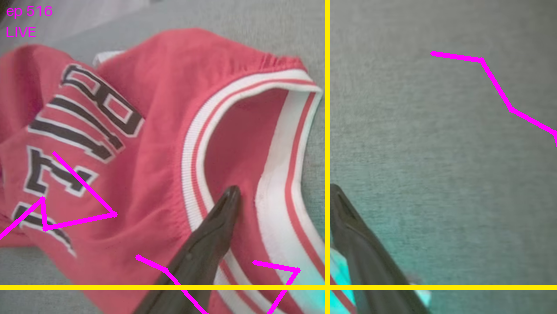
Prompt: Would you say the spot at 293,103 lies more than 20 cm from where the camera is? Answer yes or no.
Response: No.

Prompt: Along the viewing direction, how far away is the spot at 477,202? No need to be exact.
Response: 10 cm.

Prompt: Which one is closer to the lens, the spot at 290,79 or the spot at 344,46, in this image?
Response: The spot at 290,79.

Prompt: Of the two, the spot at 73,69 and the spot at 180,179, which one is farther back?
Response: The spot at 73,69.

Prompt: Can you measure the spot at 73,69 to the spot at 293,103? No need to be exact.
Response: 14 cm.

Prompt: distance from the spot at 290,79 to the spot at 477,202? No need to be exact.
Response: 12 cm.

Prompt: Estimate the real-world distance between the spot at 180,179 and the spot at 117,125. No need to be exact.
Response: 6 cm.

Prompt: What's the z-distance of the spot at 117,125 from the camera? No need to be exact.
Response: 12 cm.

